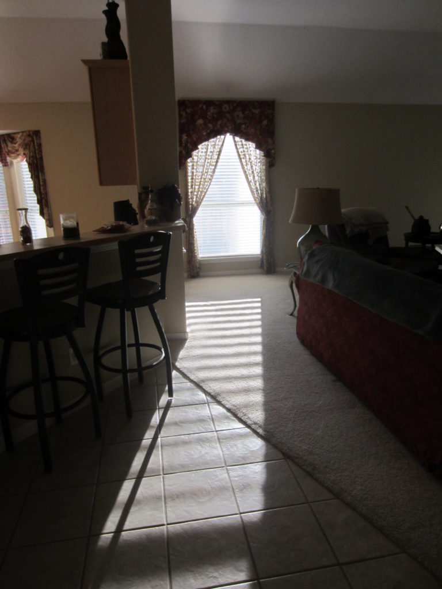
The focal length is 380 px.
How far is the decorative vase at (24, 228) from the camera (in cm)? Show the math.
Edge pixels: (22, 207), (27, 244)
Physical size ≈ 19.7 cm
Size in pixels = sqrt((27 - 22)^2 + (244 - 207)^2) = 37 px
Distance from the camera = focal length * physical size / size in pixels = 380 * 19.7 / 37 = 202.3 cm
